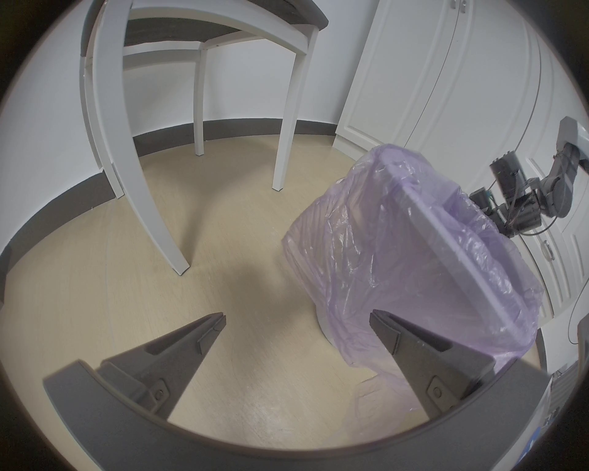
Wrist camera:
(1) Point (313, 364) to point (265, 382), how far (inches)? Format: JSON
Solution: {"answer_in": 3.0}
(2) Is it point (265, 382) or point (313, 364) that's closer to the camera? Format: JSON
Solution: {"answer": "point (265, 382)"}
(3) Checking: how far is point (229, 308) from point (361, 150) (inches)? Format: JSON
Solution: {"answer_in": 35.9}
(4) closer to camera: point (280, 206) or point (344, 368)? Format: JSON
Solution: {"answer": "point (344, 368)"}
(5) Between point (327, 379) and point (280, 206), how far is it (inches)? Format: JSON
Solution: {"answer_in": 15.2}
